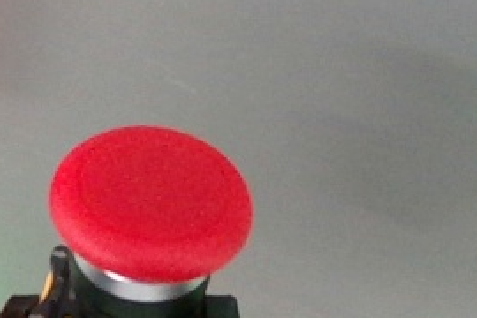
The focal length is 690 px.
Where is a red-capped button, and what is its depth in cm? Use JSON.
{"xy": [151, 204], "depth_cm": 12.6}
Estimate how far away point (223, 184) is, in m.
0.133
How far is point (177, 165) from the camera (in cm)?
13.5
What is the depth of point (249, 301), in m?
0.379
